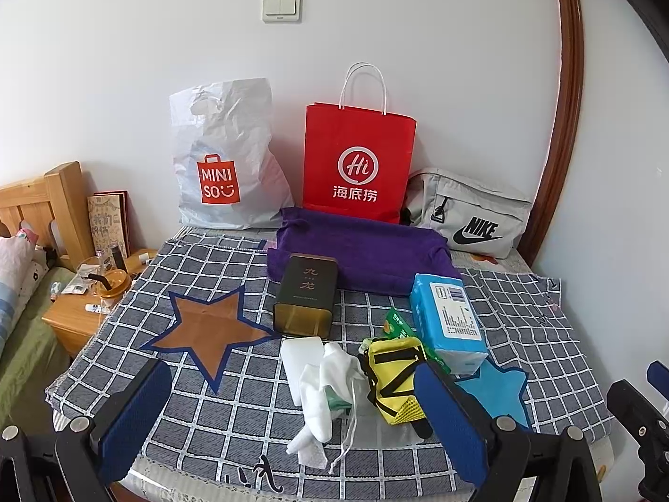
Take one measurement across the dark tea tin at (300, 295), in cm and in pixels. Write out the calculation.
Physical size ≈ 7.6 cm
Opposite edges: (277, 292), (334, 300)
Size in the image = √((334 - 277)² + (300 - 292)²) = 58 px
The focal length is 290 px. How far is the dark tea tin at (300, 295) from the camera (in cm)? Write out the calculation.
Distance from the camera = focal length · physical size / size in the image = 290 · 7.6 / 58 = 38.0 cm
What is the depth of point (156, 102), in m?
0.61
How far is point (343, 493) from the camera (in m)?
0.23
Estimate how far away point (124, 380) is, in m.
0.32
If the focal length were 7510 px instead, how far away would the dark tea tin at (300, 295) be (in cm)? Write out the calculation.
Distance from the camera = focal length · physical size / size in the image = 7510 · 7.6 / 58 = 984.1 cm
